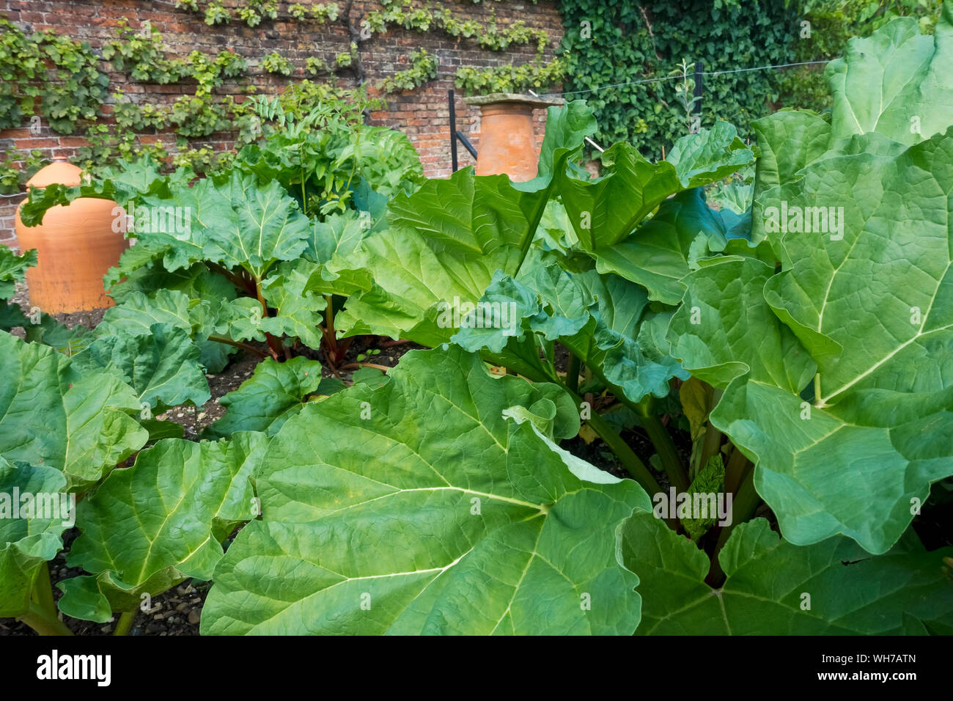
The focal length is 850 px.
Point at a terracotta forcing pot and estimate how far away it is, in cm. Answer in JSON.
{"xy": [70, 248], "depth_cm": 297.9}
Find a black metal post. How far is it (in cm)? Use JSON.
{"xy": [453, 130], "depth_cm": 475.1}
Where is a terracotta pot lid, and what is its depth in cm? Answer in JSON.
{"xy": [512, 100], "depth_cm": 359.0}
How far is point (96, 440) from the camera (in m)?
1.635
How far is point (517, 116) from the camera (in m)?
3.600
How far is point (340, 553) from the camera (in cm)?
147.8
